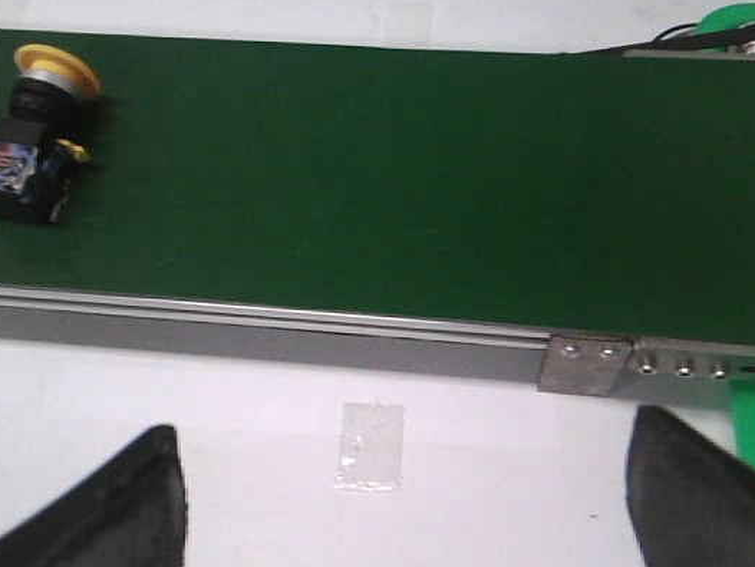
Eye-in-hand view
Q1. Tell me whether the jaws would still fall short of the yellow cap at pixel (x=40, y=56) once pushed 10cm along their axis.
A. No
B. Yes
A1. B.

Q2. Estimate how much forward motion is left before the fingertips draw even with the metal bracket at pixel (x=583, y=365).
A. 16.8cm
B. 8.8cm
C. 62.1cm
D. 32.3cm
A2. A.

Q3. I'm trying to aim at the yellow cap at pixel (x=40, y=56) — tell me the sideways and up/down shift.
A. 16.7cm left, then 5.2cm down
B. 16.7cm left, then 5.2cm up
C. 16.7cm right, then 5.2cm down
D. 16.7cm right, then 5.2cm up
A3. B.

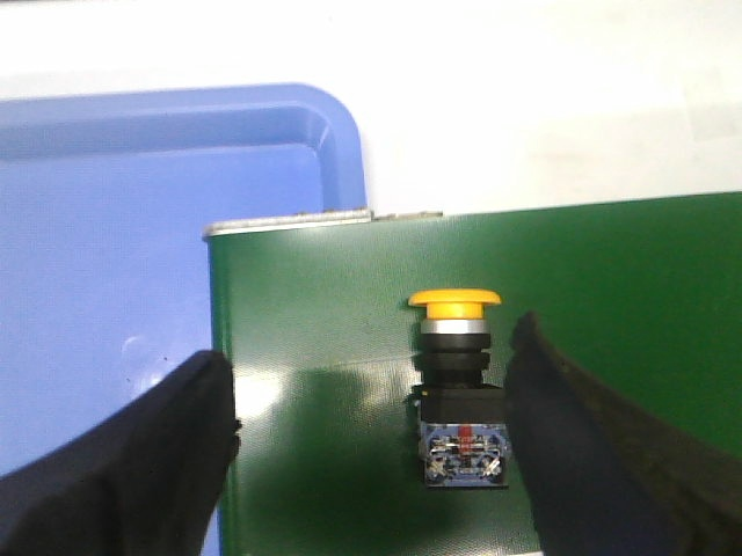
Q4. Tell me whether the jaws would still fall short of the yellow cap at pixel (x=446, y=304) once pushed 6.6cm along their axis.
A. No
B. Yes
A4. B.

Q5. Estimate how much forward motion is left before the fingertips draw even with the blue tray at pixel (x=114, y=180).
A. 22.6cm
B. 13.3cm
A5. A.

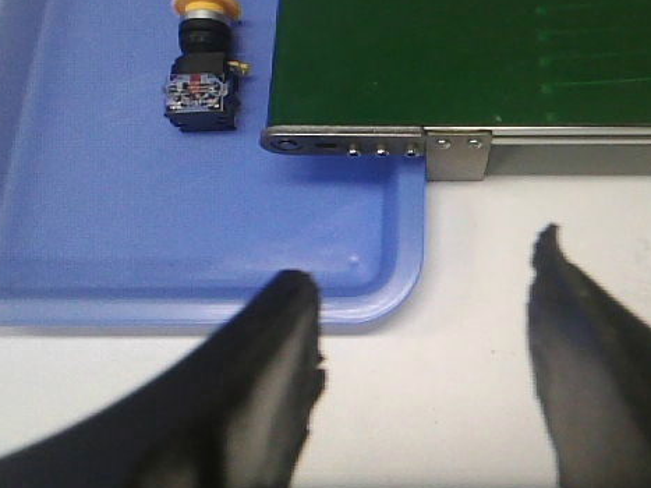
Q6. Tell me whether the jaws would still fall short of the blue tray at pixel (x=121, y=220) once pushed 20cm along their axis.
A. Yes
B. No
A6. A.

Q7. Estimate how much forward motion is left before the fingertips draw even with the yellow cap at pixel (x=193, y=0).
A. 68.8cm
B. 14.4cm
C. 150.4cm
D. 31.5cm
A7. D.

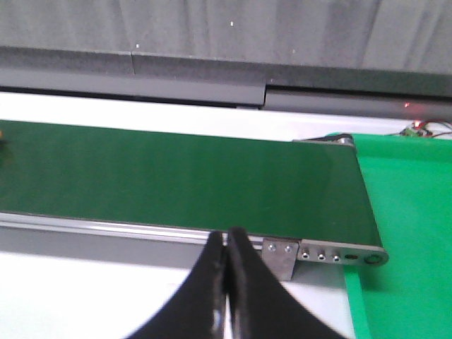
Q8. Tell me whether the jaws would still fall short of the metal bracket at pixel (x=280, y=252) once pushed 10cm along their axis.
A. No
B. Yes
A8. B.

